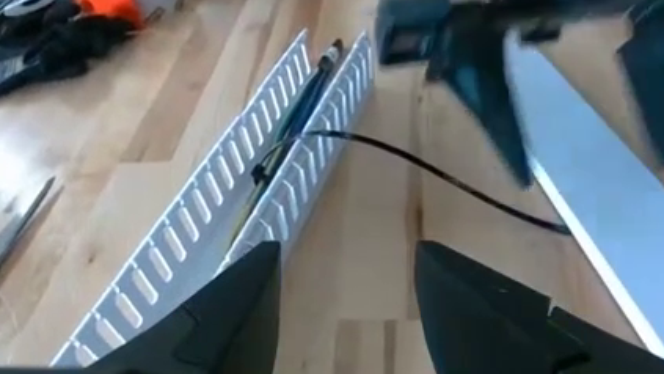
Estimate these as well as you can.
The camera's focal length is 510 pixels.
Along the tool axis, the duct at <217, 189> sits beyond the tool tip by 0.180 metres.
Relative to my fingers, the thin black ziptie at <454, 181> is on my right.
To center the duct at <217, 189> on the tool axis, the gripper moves 0.058 metres left and 0.053 metres down.
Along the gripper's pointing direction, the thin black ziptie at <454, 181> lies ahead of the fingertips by 0.183 metres.
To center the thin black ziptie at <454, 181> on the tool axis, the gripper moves 0.081 metres right and 0.049 metres down.
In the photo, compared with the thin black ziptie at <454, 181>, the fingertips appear lower.
